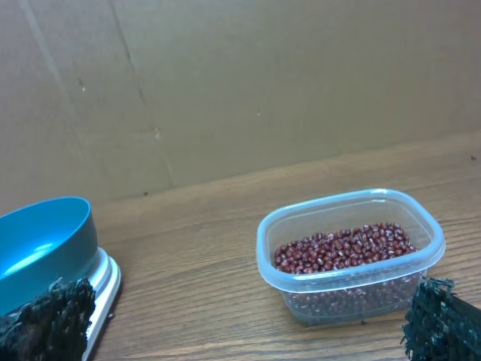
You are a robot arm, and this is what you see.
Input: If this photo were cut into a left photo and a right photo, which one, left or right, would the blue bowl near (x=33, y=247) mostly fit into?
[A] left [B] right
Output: [A]
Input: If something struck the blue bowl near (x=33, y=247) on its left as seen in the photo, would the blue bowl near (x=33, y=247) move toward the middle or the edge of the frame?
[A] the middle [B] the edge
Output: [A]
